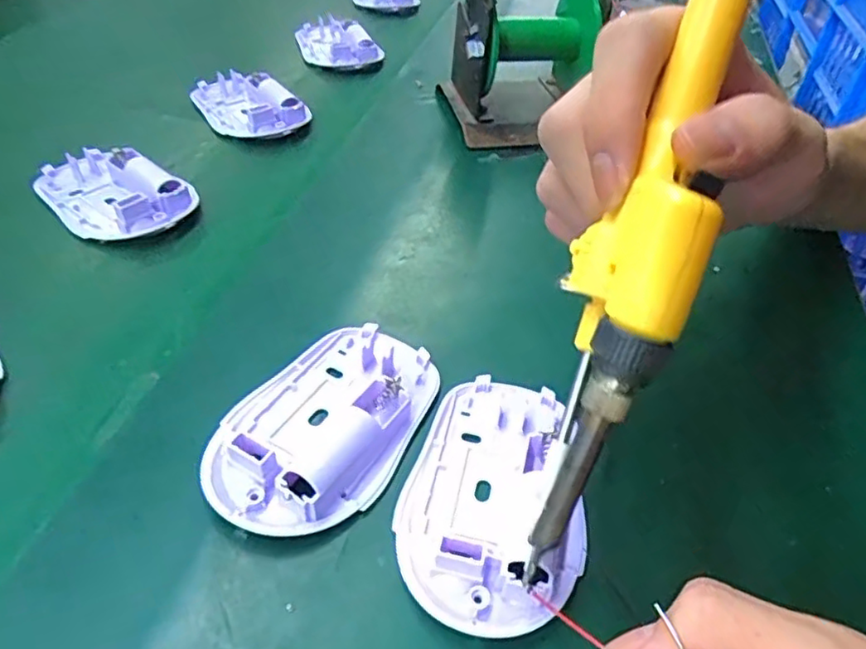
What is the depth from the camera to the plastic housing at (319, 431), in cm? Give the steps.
Edges: (217, 515), (429, 353)
Real size across the view ~ 9.8 cm
Apparent size = sqrt((429 - 217)**2 + (515 - 353)**2) = 267 px
Focal length ~ 630 px
Distance from the camera = focal length * real size / apparent size = 630 * 9.8 / 267 = 23.1 cm
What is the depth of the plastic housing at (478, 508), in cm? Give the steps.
Edges: (488, 375), (488, 639)
Real size across the view ~ 9.2 cm
Apparent size = 639 - 375 = 264 px
Distance from the camera = focal length * real size / apparent size = 630 * 9.2 / 264 = 22.0 cm
